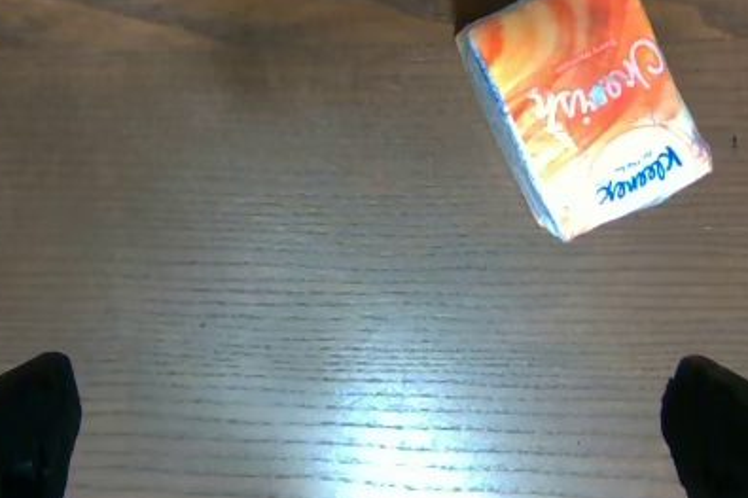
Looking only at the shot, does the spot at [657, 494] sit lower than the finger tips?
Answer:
yes
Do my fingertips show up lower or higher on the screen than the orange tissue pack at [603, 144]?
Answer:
lower
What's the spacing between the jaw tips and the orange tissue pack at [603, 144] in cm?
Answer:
11.9
